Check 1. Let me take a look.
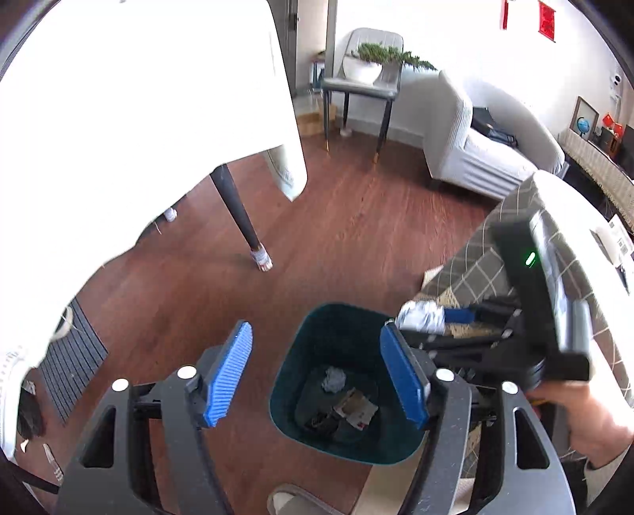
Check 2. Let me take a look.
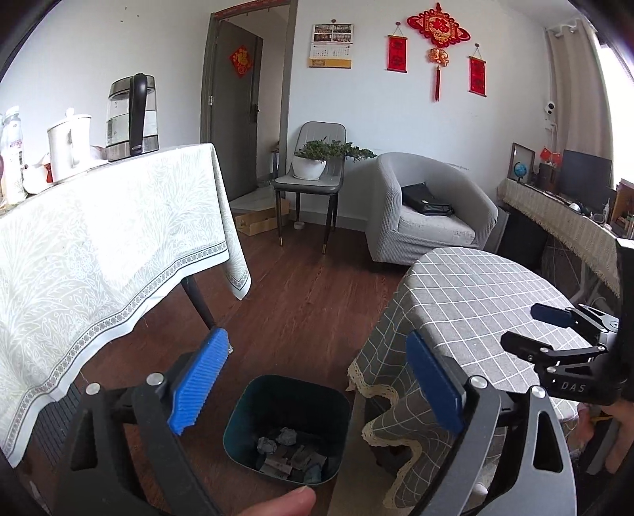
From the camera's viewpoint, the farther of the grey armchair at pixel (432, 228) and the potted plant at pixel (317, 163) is the potted plant.
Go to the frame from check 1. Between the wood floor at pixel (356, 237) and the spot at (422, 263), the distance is 0.256 m.
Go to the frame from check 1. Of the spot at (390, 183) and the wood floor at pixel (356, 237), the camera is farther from the spot at (390, 183).
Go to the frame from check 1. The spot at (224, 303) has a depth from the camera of 0.683 m.
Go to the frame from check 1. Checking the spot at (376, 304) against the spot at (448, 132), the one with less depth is the spot at (376, 304).
